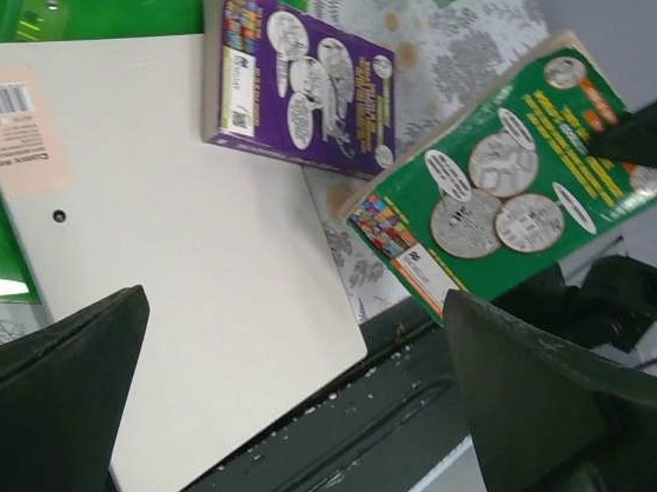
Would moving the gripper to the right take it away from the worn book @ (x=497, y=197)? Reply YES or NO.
NO.
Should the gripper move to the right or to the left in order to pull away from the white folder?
Right.
